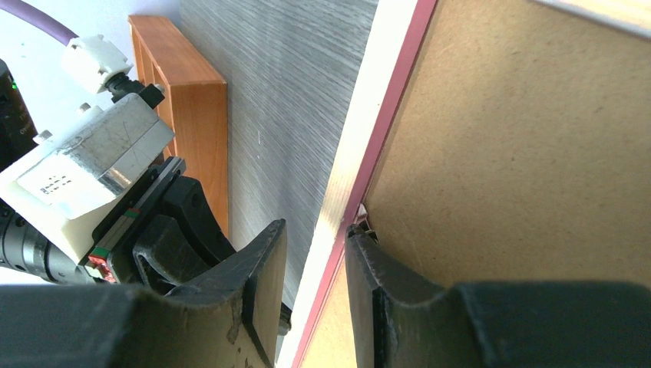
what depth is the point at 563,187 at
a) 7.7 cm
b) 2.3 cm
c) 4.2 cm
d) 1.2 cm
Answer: a
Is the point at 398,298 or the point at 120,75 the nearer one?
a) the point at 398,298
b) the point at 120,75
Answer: a
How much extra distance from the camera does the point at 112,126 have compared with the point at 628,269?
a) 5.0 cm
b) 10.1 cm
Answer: a
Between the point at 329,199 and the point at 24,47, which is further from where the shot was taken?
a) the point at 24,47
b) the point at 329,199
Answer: a
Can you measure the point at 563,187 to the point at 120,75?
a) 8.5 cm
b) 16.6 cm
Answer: b
